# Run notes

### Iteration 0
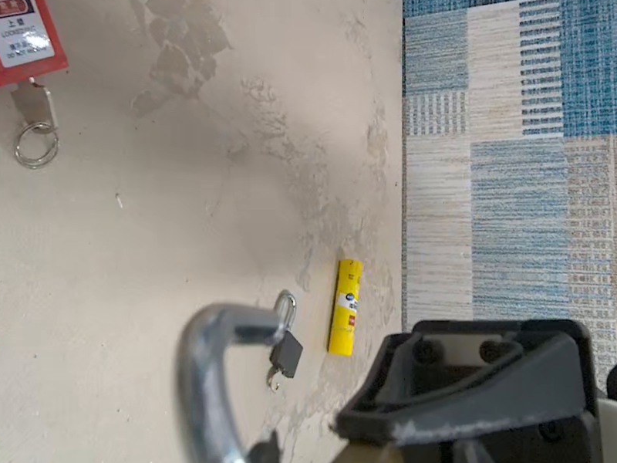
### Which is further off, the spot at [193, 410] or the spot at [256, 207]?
The spot at [256, 207].

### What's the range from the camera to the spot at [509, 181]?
About 78.9cm.

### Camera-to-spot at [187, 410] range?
About 7.3cm.


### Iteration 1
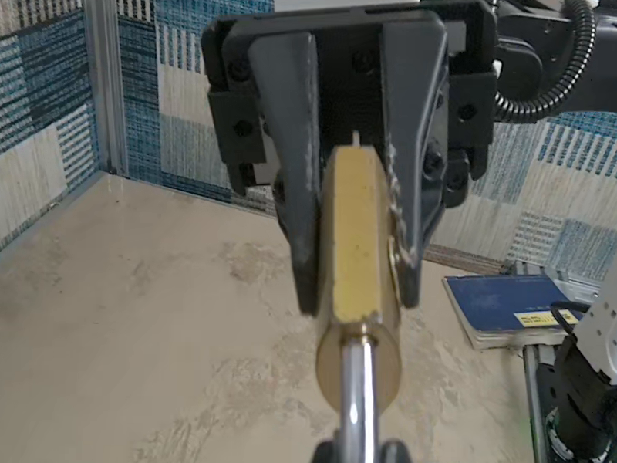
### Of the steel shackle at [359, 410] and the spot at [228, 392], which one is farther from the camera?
The spot at [228, 392].

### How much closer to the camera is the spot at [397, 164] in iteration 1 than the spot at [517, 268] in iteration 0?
64.8cm.

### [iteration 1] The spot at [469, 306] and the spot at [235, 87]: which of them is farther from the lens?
The spot at [469, 306].

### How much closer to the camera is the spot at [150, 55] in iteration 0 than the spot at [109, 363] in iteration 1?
29.8cm.

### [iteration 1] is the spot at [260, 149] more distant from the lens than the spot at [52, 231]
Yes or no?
No.

